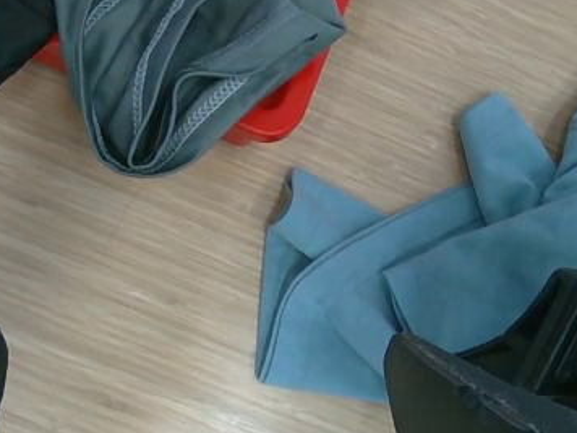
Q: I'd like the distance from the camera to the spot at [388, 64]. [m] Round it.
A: 0.43 metres.
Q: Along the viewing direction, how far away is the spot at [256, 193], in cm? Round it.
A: 40 centimetres.
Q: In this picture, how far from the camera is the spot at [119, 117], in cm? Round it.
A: 29 centimetres.
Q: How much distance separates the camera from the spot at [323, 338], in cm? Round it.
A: 39 centimetres.
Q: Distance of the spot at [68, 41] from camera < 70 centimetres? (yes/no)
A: Yes.
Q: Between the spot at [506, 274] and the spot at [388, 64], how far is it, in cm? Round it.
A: 16 centimetres.
